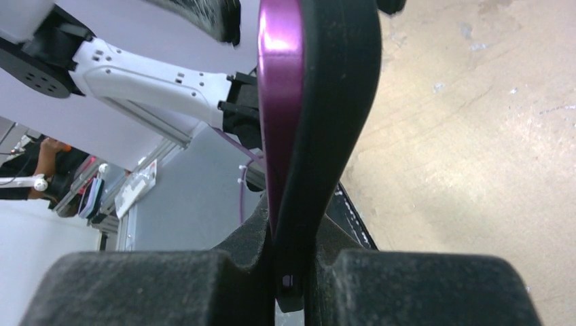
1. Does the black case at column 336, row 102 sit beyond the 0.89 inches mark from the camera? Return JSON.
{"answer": true}
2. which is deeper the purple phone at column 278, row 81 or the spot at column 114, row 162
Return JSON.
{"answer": "spot at column 114, row 162"}
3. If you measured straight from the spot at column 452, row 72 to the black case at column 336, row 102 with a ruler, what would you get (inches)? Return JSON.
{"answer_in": 16.1}
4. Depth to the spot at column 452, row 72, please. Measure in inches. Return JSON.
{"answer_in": 15.1}
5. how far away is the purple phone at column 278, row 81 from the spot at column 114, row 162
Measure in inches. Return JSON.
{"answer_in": 40.5}
